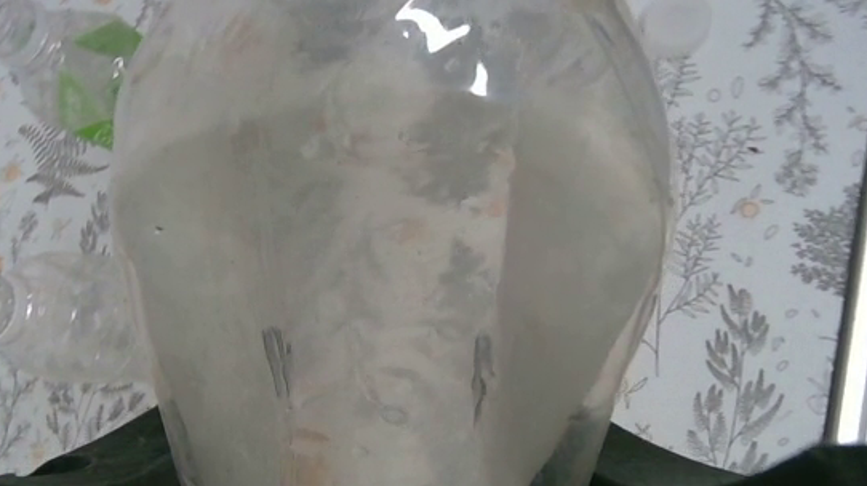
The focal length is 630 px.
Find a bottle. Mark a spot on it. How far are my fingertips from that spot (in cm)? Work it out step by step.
Where the fingertips would meet: pixel (378, 349), depth ~ 14.9 cm
Bottle: pixel (53, 312), depth ~ 27.7 cm
Forward = object depth - fingertip depth = 27.7 - 14.9 = 12.8 cm
Right of the fingertips ~ -14.3 cm
Down from the fingertips ~ 0.0 cm
Distance = sqrt(forward**2 + right**2 + down**2) = sqrt(12.8**2 + (-14.3)**2 + 0.0**2) = 19.2 cm
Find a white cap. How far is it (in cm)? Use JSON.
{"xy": [675, 21], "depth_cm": 33.3}
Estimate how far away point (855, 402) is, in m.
0.279
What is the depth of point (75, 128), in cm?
33.4
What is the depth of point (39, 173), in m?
0.472
